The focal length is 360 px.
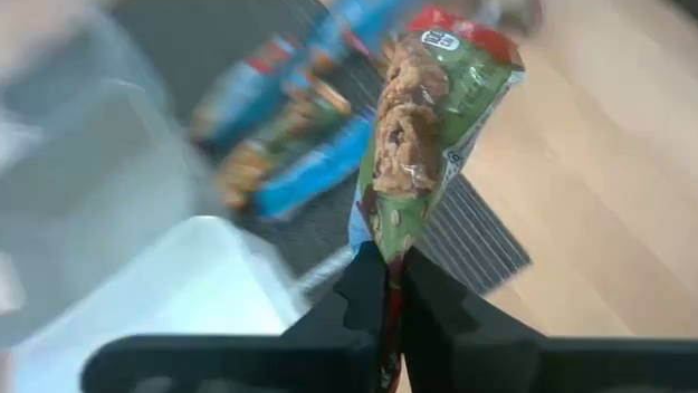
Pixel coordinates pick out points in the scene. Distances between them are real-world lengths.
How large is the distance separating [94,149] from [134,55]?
125mm

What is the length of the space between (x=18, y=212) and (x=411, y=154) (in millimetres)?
403

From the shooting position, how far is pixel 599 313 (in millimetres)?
233

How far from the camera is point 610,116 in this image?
0.857 feet

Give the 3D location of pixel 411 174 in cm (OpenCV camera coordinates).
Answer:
(1.4, -0.5, 8.1)

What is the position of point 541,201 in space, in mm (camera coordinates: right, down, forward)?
(138, 4, 257)

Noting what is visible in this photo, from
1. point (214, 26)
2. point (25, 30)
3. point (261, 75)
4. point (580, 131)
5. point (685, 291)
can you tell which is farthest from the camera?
point (25, 30)

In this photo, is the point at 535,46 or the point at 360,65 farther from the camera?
the point at 360,65

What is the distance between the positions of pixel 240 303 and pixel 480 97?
279mm

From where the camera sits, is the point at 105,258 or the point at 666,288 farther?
the point at 105,258

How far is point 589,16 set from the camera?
282 mm

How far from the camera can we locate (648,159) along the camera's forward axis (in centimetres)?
24.9

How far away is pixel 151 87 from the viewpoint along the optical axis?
1.209 ft

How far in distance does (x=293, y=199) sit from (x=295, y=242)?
3.8cm

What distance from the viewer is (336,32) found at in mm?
308

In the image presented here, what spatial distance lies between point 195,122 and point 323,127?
0.378 ft

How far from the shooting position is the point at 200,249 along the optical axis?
0.292 metres

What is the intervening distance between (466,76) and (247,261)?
0.893 ft

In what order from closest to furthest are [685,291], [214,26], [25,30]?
[685,291] → [214,26] → [25,30]

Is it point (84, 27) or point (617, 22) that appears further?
point (84, 27)

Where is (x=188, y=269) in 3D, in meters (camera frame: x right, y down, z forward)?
(-0.137, 0.062, 0.307)

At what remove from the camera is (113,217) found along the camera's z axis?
1.137ft

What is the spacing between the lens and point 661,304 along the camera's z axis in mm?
228
